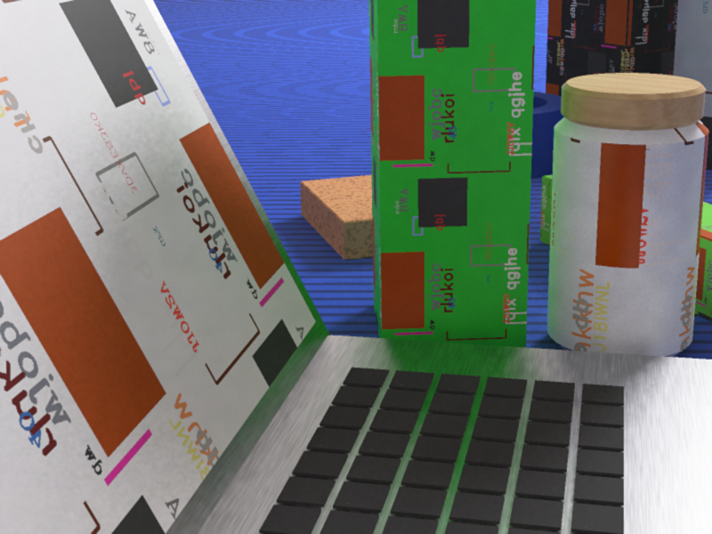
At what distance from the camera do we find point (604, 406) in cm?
43.2

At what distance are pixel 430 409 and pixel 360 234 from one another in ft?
0.759

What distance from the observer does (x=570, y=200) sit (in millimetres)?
486

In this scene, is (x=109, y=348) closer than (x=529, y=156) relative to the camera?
Yes

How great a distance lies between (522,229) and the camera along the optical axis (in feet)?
1.639

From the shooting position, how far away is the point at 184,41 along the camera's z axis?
166.6 cm

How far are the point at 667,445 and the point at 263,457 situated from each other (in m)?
0.144

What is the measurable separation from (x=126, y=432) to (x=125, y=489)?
0.75 inches

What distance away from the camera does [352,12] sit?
2.032 meters

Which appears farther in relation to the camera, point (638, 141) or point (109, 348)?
point (638, 141)

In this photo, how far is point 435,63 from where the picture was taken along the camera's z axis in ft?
1.559

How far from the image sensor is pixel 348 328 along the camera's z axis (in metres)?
0.550

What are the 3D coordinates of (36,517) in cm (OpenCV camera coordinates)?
(-8.2, 6.4, 29.0)

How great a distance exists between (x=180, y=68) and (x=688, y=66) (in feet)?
1.588

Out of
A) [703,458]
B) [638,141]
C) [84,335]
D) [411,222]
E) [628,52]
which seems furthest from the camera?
[628,52]

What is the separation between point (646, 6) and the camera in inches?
34.36

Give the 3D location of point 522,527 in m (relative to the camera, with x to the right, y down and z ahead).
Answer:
(0.052, 0.081, 0.353)
